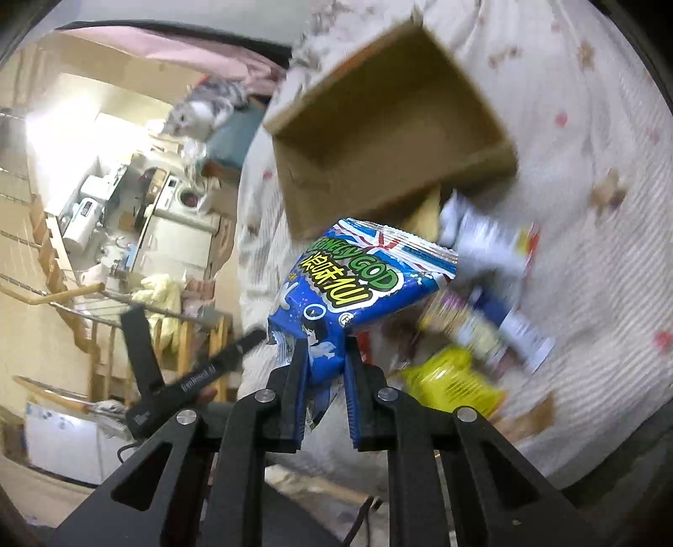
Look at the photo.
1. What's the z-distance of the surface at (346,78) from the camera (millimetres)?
It's 250 millimetres away.
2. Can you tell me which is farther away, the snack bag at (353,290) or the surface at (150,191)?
The surface at (150,191), by depth.
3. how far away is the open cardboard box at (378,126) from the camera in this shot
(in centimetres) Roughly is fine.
It's about 33 centimetres away.
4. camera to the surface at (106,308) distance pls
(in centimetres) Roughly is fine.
Estimated at 156 centimetres.
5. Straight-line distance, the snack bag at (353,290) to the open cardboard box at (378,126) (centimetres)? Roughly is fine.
32 centimetres or so.
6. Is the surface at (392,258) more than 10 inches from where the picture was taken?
no
